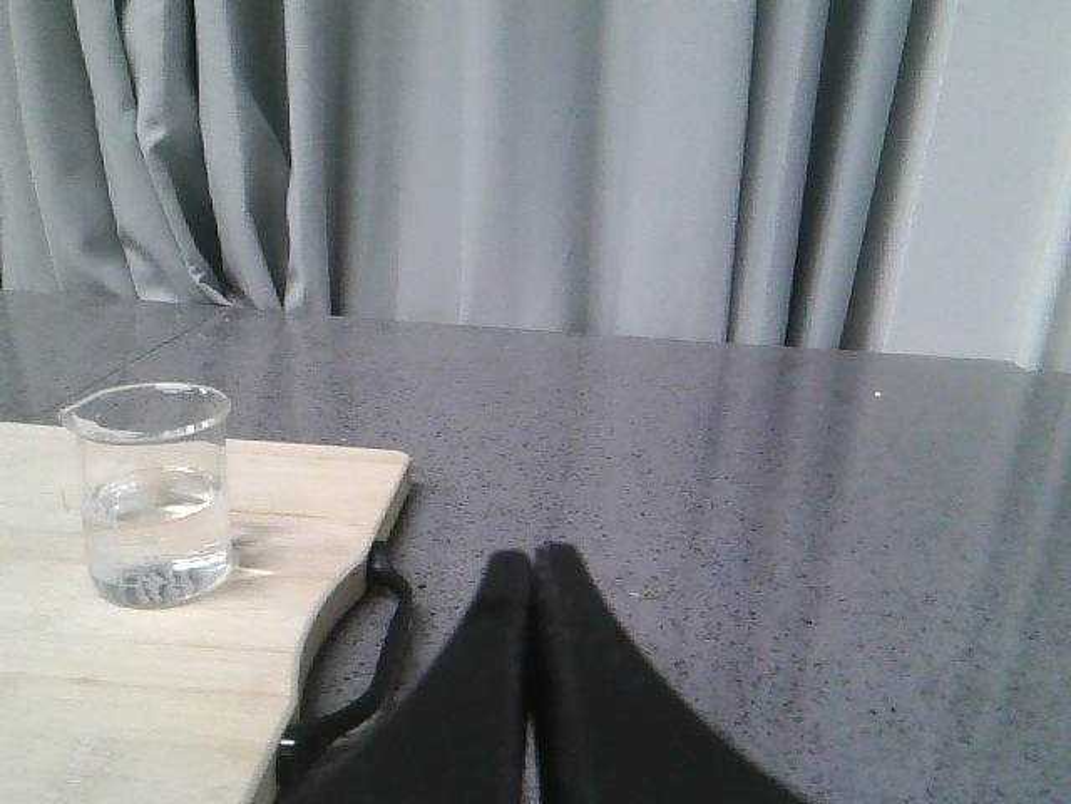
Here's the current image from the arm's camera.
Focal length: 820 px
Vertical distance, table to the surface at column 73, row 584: 1.9 centimetres
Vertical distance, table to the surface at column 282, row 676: 1.9 centimetres
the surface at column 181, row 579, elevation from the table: 2.7 centimetres
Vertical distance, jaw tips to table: 11.1 centimetres
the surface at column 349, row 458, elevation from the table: 1.8 centimetres
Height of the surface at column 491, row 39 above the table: 22.8 centimetres
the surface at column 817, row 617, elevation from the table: 0.0 centimetres
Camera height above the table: 17.8 centimetres
